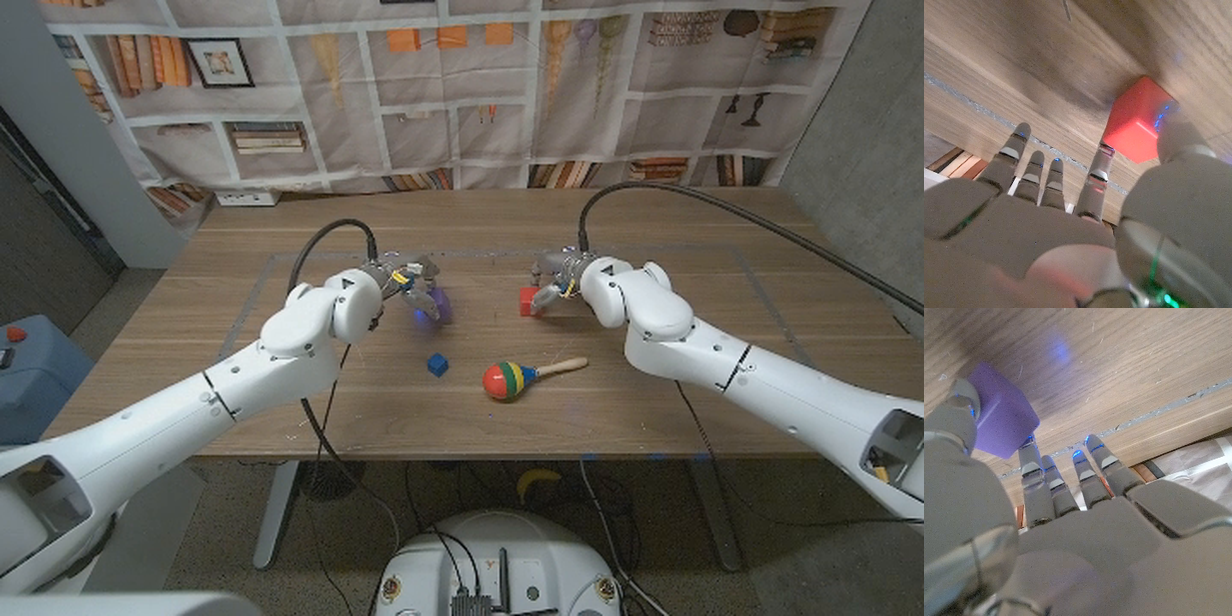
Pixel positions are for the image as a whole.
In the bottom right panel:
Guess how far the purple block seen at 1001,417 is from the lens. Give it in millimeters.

128mm from the camera.

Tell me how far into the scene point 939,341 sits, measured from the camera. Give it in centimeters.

Point 939,341 sits about 12.7cm away.

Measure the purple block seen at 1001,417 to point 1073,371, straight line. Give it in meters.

Close to 0.091m.

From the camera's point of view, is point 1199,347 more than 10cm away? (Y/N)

Y

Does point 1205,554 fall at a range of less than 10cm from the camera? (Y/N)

Y

